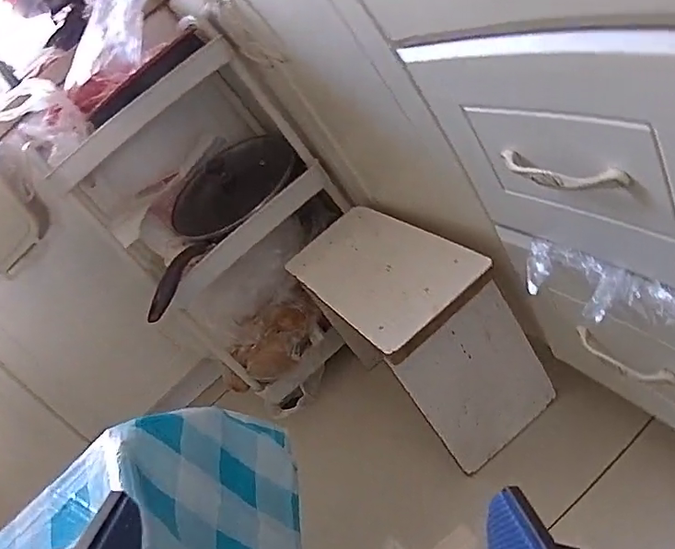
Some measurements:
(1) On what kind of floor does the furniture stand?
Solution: The furniture stands on a pale tiled floor.
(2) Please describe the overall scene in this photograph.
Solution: The photograph shows a tilted, downward view of a domestic interior with white drawers, a small white stool and a white shelving rack. The rack holds a dark pan with a lid, along with plastic bags and other items. A blue and white checked covering appears at the lower left, and parts of the gripper are visible along the bottom edge.
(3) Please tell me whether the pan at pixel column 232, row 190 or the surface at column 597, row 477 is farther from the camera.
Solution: the pan at pixel column 232, row 190
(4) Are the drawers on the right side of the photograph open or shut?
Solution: The drawers appear to be shut.
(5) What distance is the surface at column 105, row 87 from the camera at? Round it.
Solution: ~85 centimeters
